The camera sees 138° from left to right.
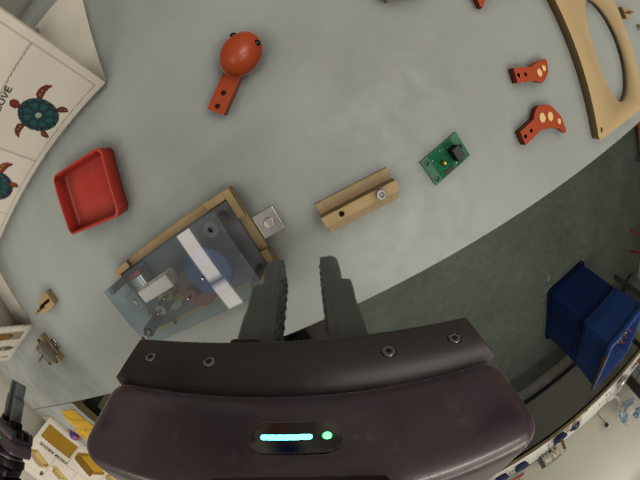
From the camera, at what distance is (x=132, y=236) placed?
228 mm

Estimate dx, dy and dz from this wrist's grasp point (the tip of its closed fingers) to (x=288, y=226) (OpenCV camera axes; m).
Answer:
(-0.018, -0.032, 0.072)

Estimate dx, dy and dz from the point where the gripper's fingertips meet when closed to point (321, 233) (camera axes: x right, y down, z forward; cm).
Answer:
(1.2, -2.6, 7.6)

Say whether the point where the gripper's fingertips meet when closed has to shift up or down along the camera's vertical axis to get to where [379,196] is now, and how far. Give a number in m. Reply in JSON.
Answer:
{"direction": "up", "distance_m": 0.055}

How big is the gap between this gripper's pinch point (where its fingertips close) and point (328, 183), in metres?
0.092

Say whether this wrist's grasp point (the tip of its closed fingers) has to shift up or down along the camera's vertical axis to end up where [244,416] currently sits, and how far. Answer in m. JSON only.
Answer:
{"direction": "down", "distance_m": 0.019}

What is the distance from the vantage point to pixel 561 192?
1.072m

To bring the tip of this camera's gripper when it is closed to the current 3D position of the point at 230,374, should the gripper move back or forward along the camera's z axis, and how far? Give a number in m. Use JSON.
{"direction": "back", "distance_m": 0.101}

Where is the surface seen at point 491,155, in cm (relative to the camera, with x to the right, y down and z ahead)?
(17.1, -8.4, 21.7)

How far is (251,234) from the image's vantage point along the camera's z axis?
22.9 cm

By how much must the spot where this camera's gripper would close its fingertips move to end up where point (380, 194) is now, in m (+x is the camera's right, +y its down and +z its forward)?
(0.060, -0.057, 0.048)

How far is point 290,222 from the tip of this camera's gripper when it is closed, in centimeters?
8.1

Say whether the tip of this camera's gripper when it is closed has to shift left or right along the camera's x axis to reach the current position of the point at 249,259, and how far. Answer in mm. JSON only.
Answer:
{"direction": "left", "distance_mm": 53}

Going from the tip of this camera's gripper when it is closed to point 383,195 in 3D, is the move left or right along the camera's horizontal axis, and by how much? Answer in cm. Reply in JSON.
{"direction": "right", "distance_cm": 6.2}

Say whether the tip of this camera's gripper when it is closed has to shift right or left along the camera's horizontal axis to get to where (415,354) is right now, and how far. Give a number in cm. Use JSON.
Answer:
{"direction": "right", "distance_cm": 3.6}

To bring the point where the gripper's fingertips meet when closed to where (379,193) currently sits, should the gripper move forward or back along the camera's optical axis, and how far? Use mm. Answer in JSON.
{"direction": "forward", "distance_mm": 46}

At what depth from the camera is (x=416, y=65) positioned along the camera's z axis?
186 millimetres
